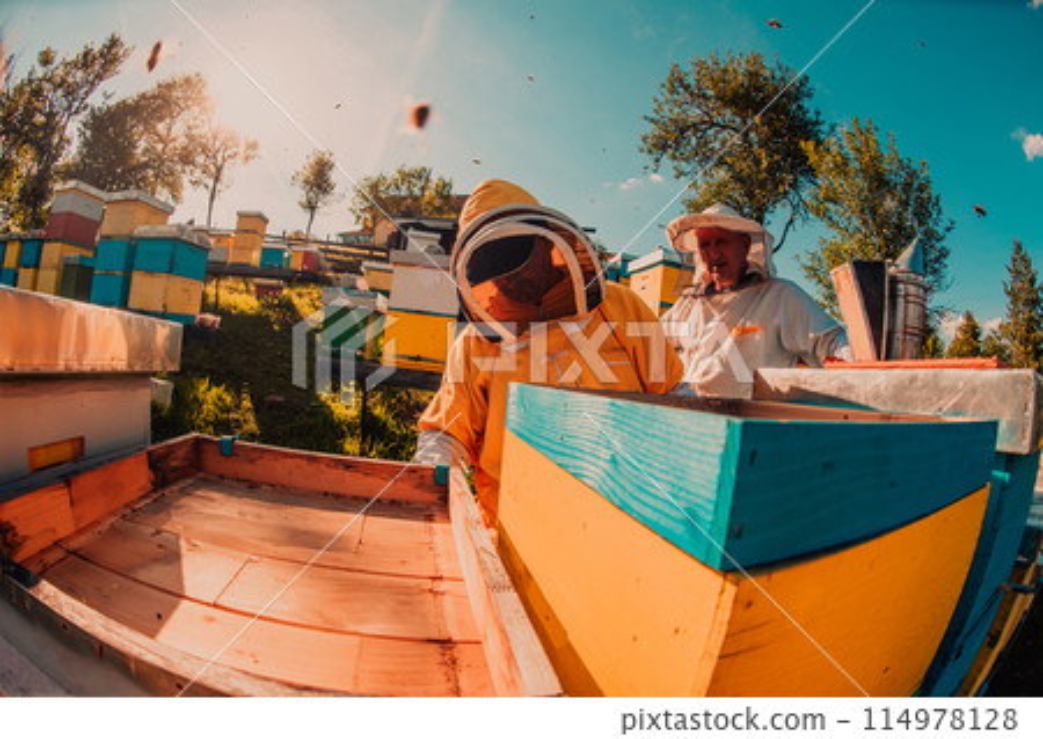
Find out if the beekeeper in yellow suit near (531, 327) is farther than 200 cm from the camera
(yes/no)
No.

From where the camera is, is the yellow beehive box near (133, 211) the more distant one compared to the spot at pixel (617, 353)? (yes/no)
Yes.

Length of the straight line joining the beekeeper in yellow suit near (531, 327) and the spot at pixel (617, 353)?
24.2 cm.

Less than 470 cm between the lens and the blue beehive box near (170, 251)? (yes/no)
Yes.

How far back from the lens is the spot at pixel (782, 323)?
176.1 cm.

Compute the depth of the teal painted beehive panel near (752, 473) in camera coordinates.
58.0 cm.

